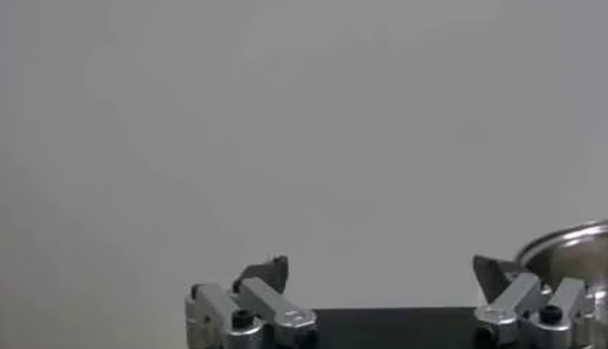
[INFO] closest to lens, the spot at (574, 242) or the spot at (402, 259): The spot at (574, 242).
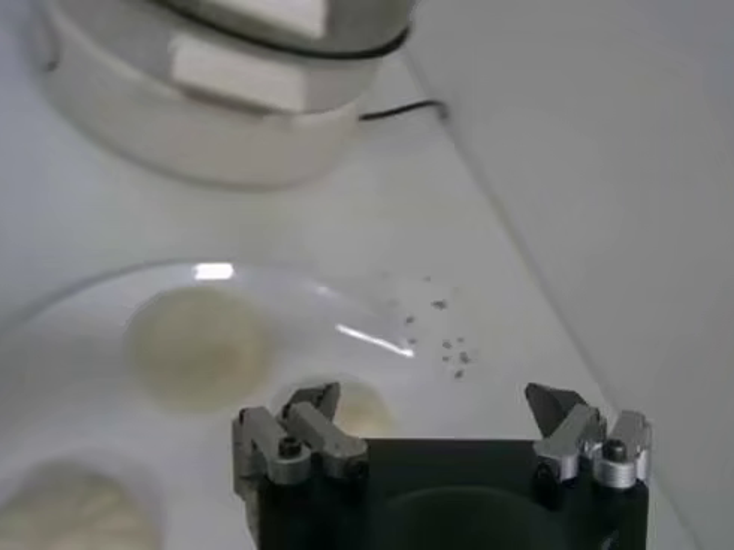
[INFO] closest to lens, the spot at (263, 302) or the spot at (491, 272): The spot at (263, 302).
